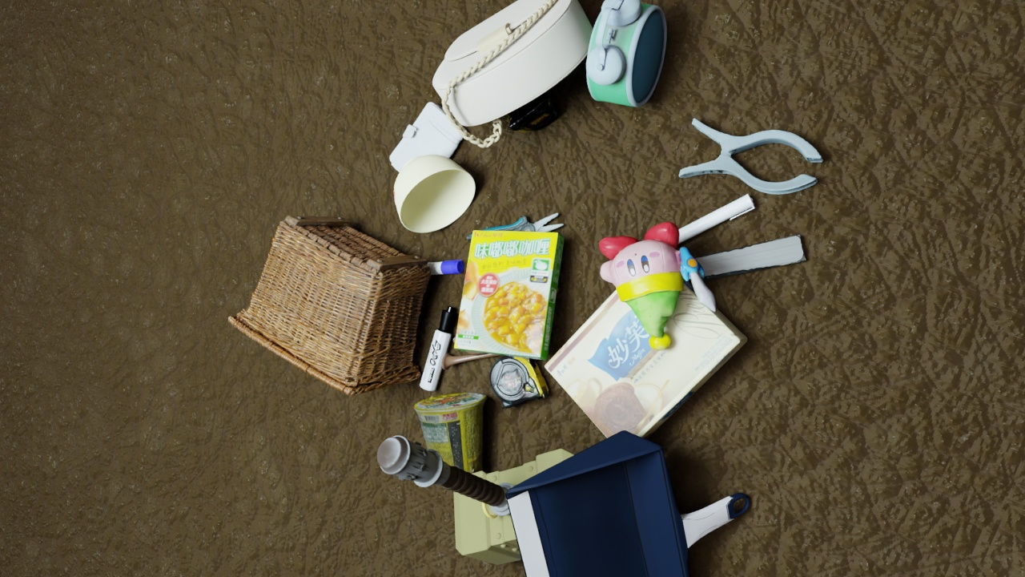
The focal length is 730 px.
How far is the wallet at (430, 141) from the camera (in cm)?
109.3
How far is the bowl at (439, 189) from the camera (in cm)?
104.7
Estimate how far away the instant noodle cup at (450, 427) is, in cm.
102.2
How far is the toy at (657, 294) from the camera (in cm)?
86.1
